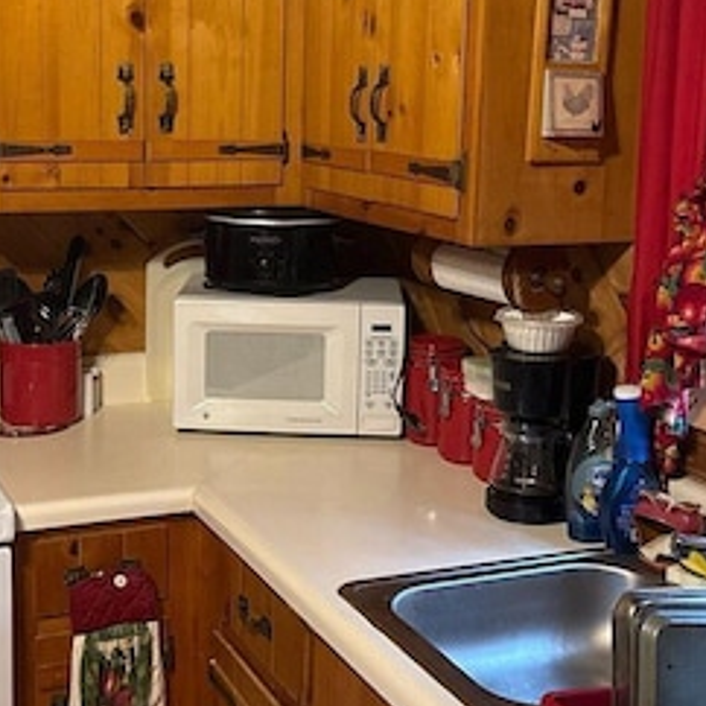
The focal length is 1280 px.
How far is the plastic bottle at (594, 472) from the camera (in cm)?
193.9
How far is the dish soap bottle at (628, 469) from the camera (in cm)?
190.2
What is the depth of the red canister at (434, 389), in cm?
245.9
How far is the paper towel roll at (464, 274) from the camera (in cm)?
231.2
